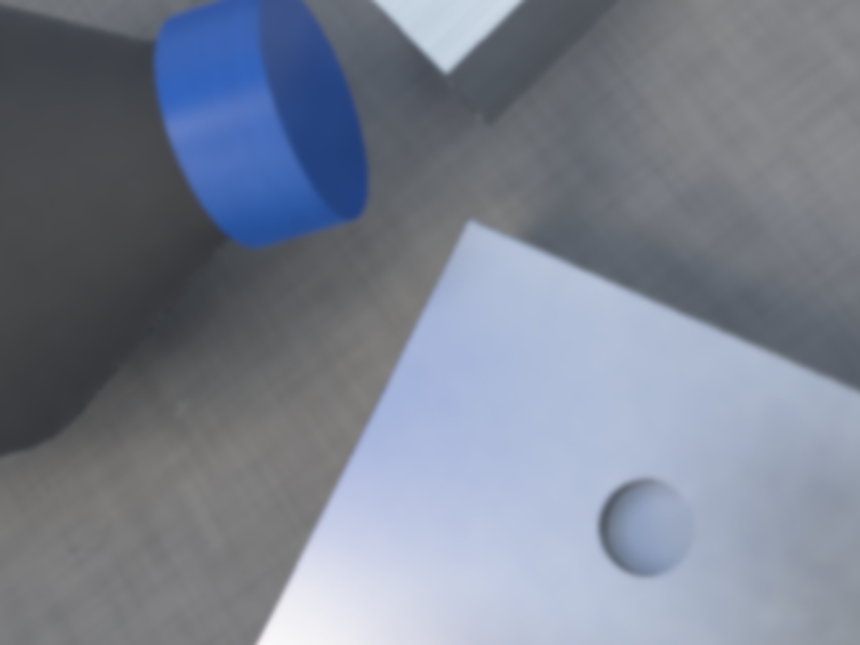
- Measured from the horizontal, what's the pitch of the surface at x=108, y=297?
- 79°
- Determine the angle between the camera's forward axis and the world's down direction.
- 23°
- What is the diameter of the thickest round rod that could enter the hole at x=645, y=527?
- 0.5 in
